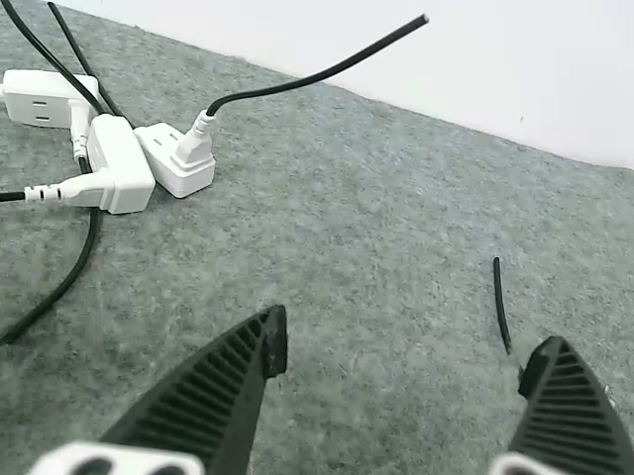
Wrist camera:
The point at (217, 229) lies at roughly 246 mm from the camera.
Comparing the point at (275, 403) and the point at (559, 427), the more distant object is the point at (275, 403).
Checking the point at (288, 408) against the point at (599, 123), the farther from the camera turns out to be the point at (599, 123).
From the lens, the point at (446, 310) is about 255 mm away.
The distance from the camera to the point at (138, 315) comes out to 198 mm.
The point at (599, 123) lies at a distance from the point at (275, 403) of about 401 mm.
